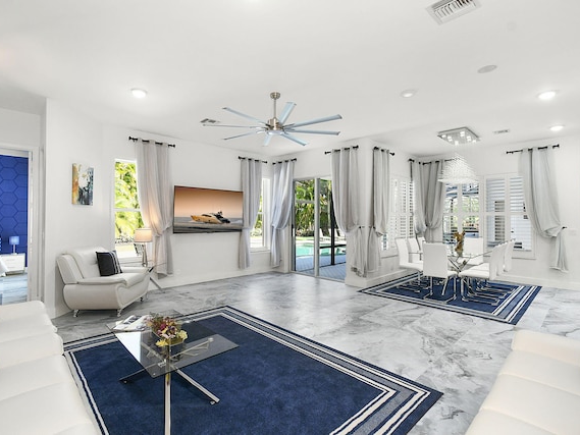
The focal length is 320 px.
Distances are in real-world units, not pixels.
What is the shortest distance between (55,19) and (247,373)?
124 inches

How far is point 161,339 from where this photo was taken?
217 cm

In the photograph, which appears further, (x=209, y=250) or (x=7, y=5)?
(x=209, y=250)

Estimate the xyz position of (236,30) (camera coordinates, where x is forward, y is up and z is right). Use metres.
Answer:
(2.57, 1.49, -0.43)

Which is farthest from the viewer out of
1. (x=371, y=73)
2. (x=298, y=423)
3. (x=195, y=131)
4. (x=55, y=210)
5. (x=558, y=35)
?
(x=195, y=131)

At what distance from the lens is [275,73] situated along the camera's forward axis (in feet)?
10.9

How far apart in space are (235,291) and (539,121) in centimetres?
548

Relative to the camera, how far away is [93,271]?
4.25 meters

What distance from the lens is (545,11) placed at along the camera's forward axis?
2379mm

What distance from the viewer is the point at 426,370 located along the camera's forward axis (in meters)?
2.80

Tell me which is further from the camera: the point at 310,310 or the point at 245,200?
the point at 245,200

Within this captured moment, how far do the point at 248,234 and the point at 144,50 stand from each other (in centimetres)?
452

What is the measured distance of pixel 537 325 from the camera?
400 centimetres

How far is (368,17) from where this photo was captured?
243 cm

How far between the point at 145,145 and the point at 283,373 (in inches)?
175

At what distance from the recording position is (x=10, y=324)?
100 inches

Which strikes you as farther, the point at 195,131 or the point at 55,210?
the point at 195,131

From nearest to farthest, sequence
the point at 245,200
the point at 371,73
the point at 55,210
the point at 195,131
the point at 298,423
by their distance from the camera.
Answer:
the point at 298,423 < the point at 371,73 < the point at 55,210 < the point at 195,131 < the point at 245,200

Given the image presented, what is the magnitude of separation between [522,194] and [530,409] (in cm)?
611

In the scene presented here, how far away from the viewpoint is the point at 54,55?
2924 mm

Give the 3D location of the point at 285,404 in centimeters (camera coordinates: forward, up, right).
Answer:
(226, -131, -3)

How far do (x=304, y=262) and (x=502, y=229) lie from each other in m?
4.38

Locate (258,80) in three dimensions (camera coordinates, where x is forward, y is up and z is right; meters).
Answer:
(3.48, 1.47, -0.35)
